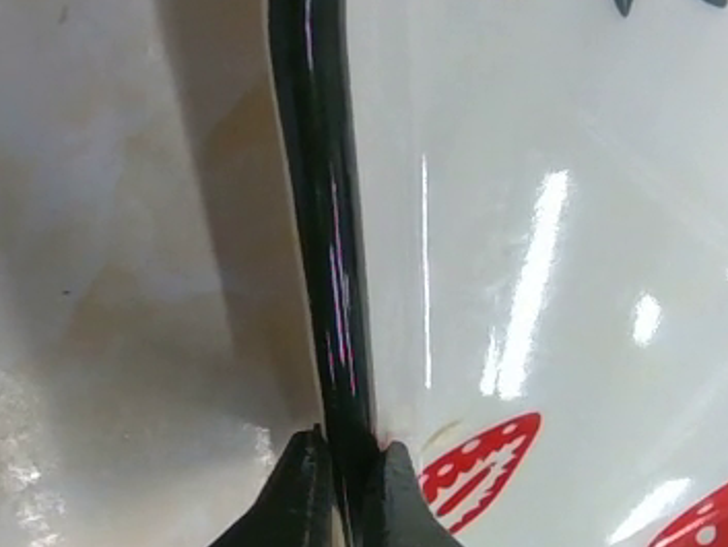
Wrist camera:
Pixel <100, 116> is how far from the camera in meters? approximately 0.102 m
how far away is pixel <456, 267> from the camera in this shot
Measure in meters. approximately 0.142 m
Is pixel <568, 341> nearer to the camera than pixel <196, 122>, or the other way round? pixel <196, 122>
